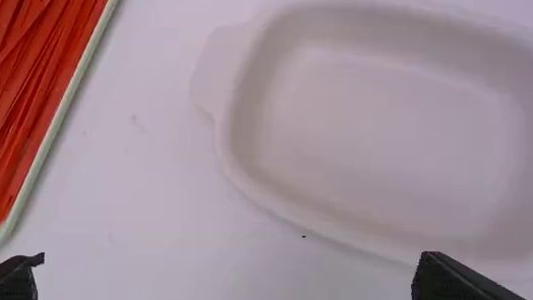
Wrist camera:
Are my finger tips less than 40 cm off from the empty white dish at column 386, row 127? Reply YES or NO. Answer: YES.
